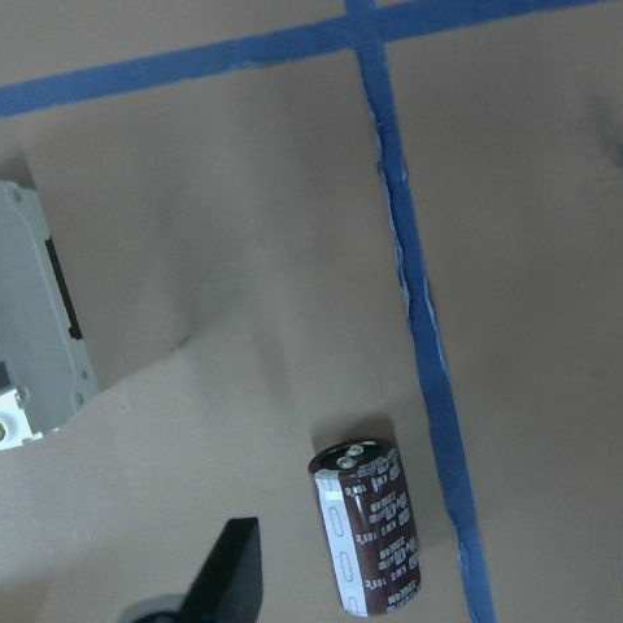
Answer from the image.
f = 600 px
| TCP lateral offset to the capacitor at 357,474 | 23 millimeters left |
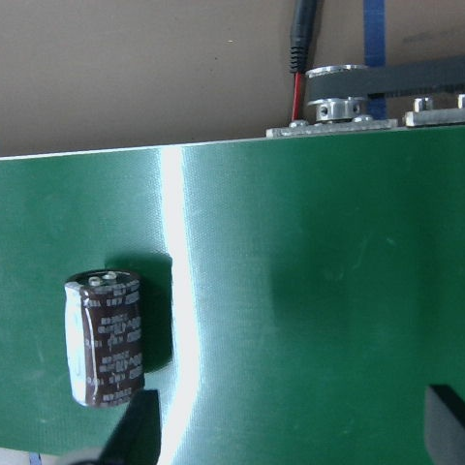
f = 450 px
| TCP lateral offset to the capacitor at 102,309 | 76 millimeters left |
